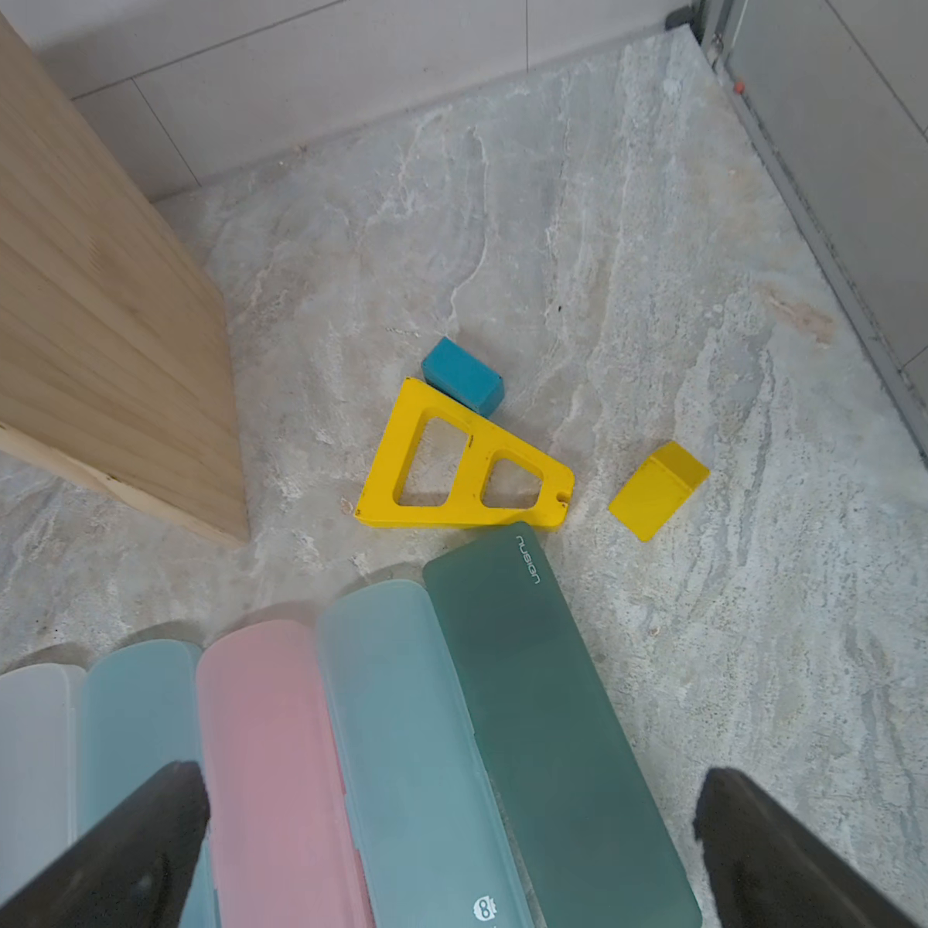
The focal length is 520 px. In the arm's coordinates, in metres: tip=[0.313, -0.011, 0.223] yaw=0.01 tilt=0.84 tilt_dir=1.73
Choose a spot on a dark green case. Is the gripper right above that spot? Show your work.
Dark green case: at (539, 724)
Going straight down, the gripper lands at: (513, 732)
Gap right in the picture: about 0.014 m
Gap up in the picture: about 0.004 m
Picture right, in the arm's axes = (cos(yaw), sin(yaw)) = (cos(0.01), sin(0.01)) = (1.000, 0.010)
Picture up, in the arm's axes = (-sin(yaw), cos(yaw)) = (-0.010, 1.000)
Move = gap right * picture right + gap up * picture up = 0.014 * (1.000, 0.010) + 0.004 * (-0.010, 1.000) = (0.014, 0.004) m
New position = tip + move = (0.313, -0.011) + (0.014, 0.004) = (0.327, -0.007) m
Length of the move = sqrt(0.014^2 + 0.004^2) = 0.015 m
Lined up (within 0.02 m)? 0.015 < 0.02, so yes
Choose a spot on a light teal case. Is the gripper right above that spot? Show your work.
Light teal case: at (411, 724)
Going straight down, the gripper lands at: (513, 732)
Gap right in the picture: about -0.056 m
Gap up in the picture: about 0.003 m
Picture right, in the arm's axes = (cos(yaw), sin(yaw)) = (cos(0.01), sin(0.01)) = (1.000, 0.010)
Picture up, in the arm's axes = (-sin(yaw), cos(yaw)) = (-0.010, 1.000)
Move = gap right * picture right + gap up * picture up = -0.056 * (1.000, 0.010) + 0.003 * (-0.010, 1.000) = (-0.056, 0.002) m
New position = tip + move = (0.313, -0.011) + (-0.056, 0.002) = (0.257, -0.009) m
Length of the move = sqrt((-0.056)^2 + 0.002^2) = 0.056 m
Lined up (within 0.02 m)? 0.056 >= 0.02, so no
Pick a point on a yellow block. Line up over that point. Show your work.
Yellow block: at (659, 488)
Going straight down, the gripper lands at: (513, 732)
Gap right in the picture: about 0.088 m
Gap up in the picture: about 0.121 m
Picture right, in the arm's axes = (cos(yaw), sin(yaw)) = (cos(0.01), sin(0.01)) = (1.000, 0.010)
Picture up, in the arm's axes = (-sin(yaw), cos(yaw)) = (-0.010, 1.000)
Move = gap right * picture right + gap up * picture up = 0.088 * (1.000, 0.010) + 0.121 * (-0.010, 1.000) = (0.087, 0.122) m
New position = tip + move = (0.313, -0.011) + (0.087, 0.122) = (0.400, 0.111) m
Length of the move = sqrt(0.087^2 + 0.122^2) = 0.150 m
Lined up to begin with (within 0.02 m)? 0.150 >= 0.02, so no
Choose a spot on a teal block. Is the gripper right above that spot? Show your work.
Teal block: at (462, 373)
Going straight down, the gripper lands at: (513, 732)
Gap right in the picture: about -0.025 m
Gap up in the picture: about 0.196 m
Picture right, in the arm's axes = (cos(yaw), sin(yaw)) = (cos(0.01), sin(0.01)) = (1.000, 0.010)
Picture up, in the arm's axes = (-sin(yaw), cos(yaw)) = (-0.010, 1.000)
Move = gap right * picture right + gap up * picture up = -0.025 * (1.000, 0.010) + 0.196 * (-0.010, 1.000) = (-0.027, 0.196) m
New position = tip + move = (0.313, -0.011) + (-0.027, 0.196) = (0.286, 0.185) m
Length of the move = sqrt((-0.027)^2 + 0.196^2) = 0.198 m
Lined up (within 0.02 m)? 0.198 >= 0.02, so no
